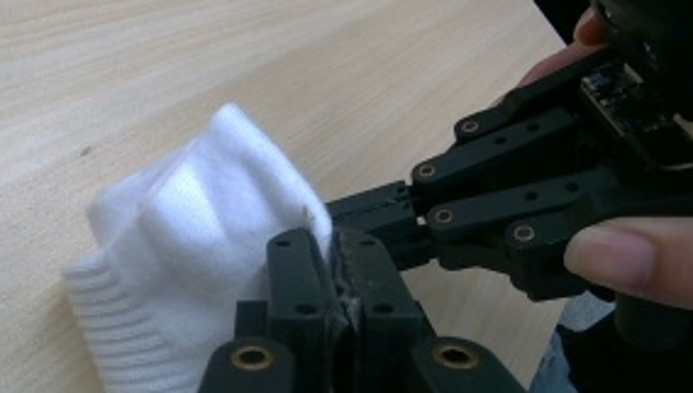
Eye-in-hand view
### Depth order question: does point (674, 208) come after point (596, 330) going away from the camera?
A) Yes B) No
B

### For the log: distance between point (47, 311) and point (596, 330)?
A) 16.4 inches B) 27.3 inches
A

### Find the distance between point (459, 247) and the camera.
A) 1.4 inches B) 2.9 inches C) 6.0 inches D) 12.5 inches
C

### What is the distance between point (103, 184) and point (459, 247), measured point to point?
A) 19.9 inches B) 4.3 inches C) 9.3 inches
B

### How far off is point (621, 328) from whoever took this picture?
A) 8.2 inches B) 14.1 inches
A

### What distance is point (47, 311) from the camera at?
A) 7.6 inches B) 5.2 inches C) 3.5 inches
B

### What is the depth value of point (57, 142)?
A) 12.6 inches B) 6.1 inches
B

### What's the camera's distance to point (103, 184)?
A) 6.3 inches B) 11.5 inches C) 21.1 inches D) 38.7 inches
A

